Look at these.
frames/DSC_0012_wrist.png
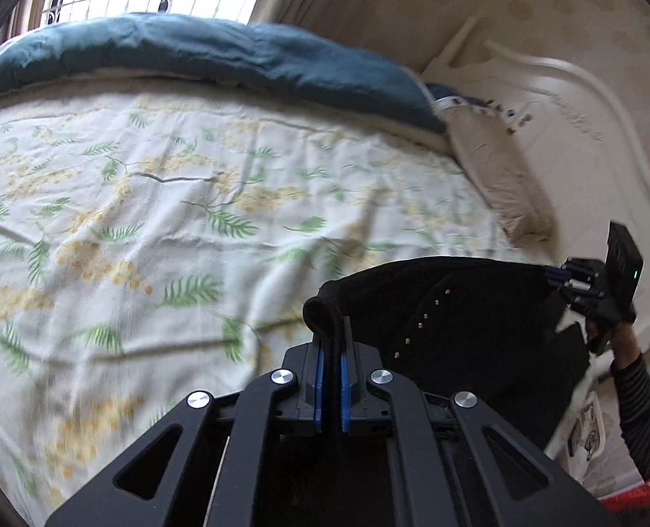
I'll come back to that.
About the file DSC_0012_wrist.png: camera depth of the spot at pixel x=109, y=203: 0.205 m
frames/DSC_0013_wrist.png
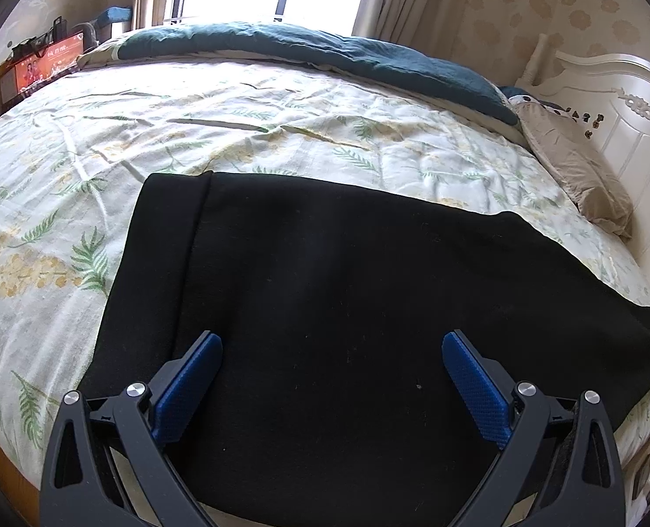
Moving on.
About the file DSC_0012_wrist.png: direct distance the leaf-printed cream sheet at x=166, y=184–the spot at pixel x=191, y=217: 0.059 m
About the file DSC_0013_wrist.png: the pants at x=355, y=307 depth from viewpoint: 0.124 m
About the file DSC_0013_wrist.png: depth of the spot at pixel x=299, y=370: 0.104 m
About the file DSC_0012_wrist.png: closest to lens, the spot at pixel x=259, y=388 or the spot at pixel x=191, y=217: the spot at pixel x=259, y=388
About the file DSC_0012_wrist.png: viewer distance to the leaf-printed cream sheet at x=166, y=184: 0.251 m
